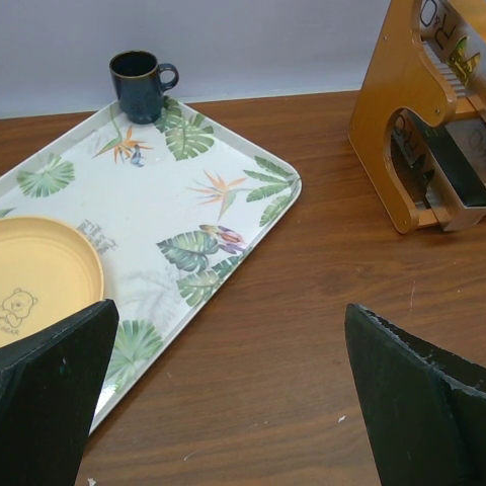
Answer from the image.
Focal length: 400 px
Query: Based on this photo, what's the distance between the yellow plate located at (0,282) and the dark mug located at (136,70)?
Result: Straight line: 12.8 inches.
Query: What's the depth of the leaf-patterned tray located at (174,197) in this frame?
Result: Roughly 19.6 inches.
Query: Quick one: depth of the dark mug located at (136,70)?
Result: Depth: 21.2 inches.
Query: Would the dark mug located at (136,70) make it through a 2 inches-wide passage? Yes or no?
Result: No
